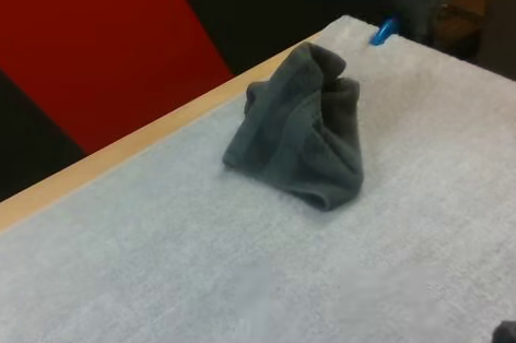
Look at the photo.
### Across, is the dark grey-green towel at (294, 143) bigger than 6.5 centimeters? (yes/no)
Yes.

